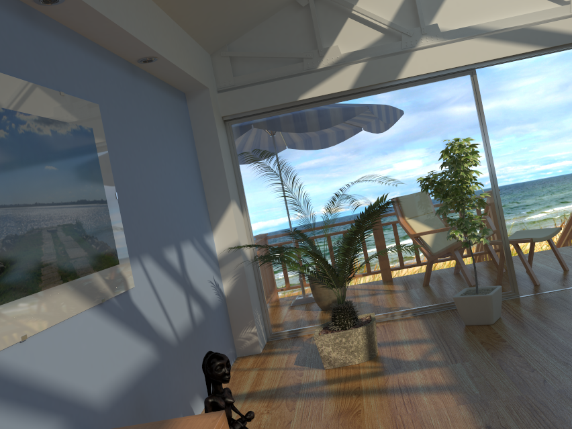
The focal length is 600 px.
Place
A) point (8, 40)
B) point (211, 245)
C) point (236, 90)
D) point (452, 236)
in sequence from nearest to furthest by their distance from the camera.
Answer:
point (8, 40) → point (452, 236) → point (211, 245) → point (236, 90)

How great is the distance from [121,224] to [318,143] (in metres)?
2.53

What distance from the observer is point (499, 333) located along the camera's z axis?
13.5 feet

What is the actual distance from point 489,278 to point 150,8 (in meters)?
3.47

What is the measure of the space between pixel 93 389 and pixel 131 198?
1.12 meters

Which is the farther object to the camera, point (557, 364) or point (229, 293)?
point (229, 293)

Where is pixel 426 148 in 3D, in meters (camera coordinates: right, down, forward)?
(1.21, -0.57, 5.08)

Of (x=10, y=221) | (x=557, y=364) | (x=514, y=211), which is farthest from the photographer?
(x=514, y=211)

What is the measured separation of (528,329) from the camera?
4061 mm

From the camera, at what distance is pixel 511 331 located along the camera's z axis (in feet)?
13.4

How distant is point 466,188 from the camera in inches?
174

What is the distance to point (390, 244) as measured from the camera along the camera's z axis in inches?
203

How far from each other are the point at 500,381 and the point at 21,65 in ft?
9.22

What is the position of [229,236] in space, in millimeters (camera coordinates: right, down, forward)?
(-456, 180, 4870)

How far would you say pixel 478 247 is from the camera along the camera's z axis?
16.7 ft

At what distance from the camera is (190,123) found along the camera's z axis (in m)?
4.83

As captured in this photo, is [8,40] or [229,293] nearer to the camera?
[8,40]

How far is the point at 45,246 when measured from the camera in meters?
2.25

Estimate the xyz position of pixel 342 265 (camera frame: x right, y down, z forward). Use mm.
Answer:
(394, 353, 4130)

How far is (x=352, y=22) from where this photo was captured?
5.07m

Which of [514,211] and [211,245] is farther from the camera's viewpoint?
[514,211]

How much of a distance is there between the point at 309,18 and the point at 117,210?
9.52ft

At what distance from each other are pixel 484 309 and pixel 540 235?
1634mm
